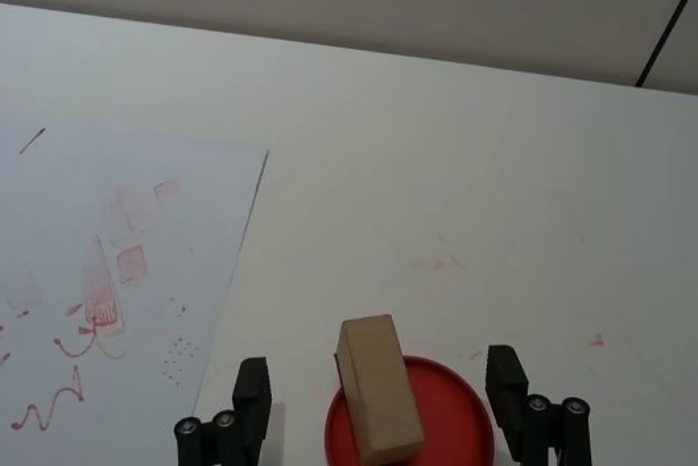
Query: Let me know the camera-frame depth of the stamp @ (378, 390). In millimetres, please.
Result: 193 millimetres
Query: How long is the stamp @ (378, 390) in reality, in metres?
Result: 0.055 metres
